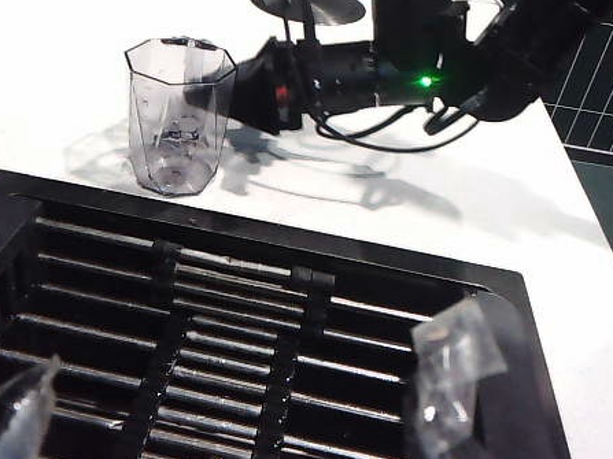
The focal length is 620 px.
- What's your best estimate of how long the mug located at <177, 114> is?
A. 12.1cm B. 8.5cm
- A
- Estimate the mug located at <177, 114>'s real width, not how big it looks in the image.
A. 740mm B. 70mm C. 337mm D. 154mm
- B
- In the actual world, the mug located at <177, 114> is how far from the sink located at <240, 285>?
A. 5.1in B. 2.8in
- A
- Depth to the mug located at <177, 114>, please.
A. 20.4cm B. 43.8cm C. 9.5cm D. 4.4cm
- B
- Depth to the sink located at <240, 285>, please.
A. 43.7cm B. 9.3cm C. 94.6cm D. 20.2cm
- A
